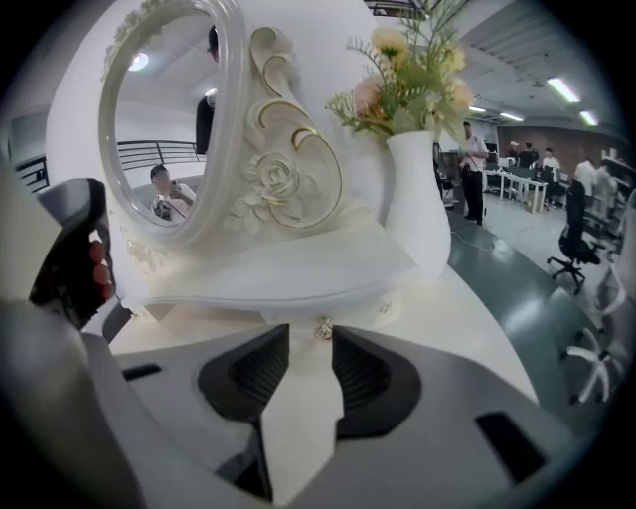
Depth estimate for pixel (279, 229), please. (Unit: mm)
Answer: Roughly 237 mm
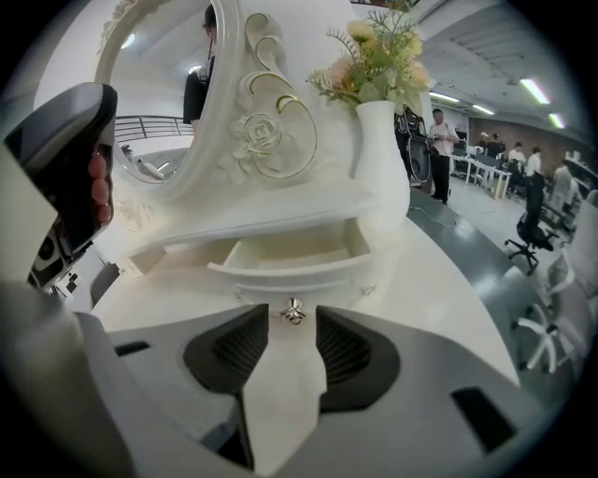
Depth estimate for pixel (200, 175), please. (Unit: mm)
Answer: Roughly 234 mm
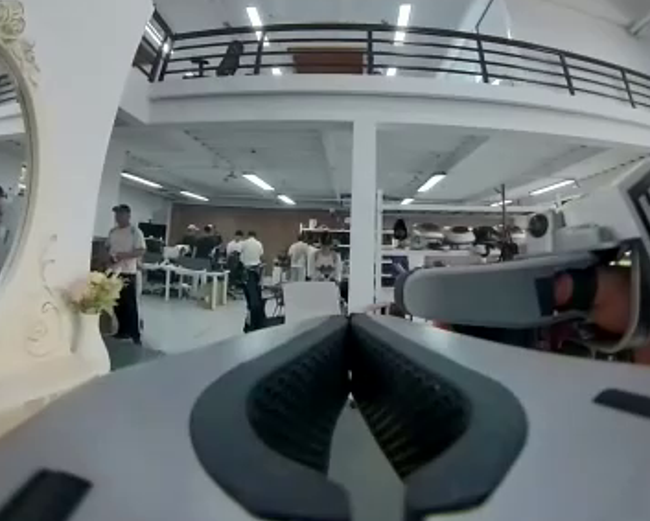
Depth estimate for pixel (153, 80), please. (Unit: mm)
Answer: Roughly 2357 mm
